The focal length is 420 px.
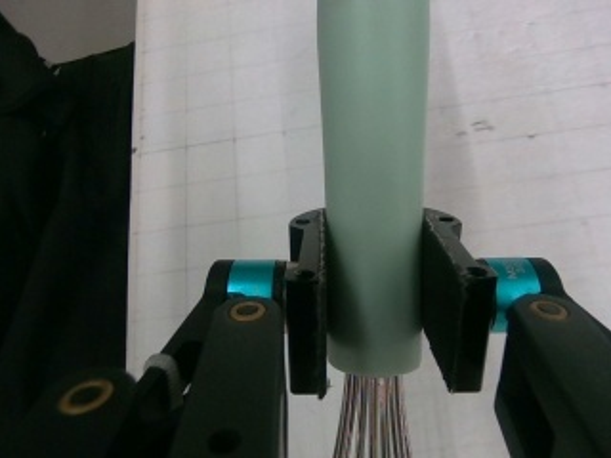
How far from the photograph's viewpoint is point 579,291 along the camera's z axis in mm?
153

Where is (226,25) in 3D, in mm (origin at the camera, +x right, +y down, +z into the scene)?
(-40, -104, 213)

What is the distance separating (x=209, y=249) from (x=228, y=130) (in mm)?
57

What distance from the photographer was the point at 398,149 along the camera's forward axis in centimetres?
7.8

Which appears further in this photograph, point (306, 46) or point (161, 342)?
point (306, 46)

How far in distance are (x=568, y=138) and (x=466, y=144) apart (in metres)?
0.042

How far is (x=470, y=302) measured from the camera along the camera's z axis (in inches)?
2.66

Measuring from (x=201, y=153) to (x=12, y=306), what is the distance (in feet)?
0.610

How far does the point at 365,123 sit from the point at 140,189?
0.479 ft

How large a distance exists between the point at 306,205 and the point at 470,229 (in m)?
0.069

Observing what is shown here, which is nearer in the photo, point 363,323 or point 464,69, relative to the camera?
point 363,323

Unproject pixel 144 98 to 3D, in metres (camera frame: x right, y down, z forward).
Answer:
(-0.079, -0.065, 0.209)

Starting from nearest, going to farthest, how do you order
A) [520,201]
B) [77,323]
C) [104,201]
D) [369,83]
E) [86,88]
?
[369,83]
[520,201]
[77,323]
[104,201]
[86,88]

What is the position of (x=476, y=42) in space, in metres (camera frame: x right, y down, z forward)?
(0.080, -0.087, 0.188)

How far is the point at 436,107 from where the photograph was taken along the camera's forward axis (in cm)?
18.3

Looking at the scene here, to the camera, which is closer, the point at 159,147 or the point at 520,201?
the point at 520,201

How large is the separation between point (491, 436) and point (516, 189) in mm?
96

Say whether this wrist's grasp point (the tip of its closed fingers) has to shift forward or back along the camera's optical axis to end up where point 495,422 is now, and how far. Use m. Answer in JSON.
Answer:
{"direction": "forward", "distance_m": 0.035}

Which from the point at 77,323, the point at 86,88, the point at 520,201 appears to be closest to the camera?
the point at 520,201

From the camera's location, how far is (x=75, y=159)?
0.332m

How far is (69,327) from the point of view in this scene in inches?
11.10

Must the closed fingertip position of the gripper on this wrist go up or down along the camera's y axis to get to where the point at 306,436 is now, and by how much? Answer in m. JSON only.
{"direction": "down", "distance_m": 0.072}

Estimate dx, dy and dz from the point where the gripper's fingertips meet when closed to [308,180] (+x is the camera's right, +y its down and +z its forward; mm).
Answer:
(-13, -28, 71)

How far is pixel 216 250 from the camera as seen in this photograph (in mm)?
181

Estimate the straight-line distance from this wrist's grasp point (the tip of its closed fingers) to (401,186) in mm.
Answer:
36

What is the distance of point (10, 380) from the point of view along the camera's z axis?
10.44 inches

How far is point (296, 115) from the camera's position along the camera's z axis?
193mm
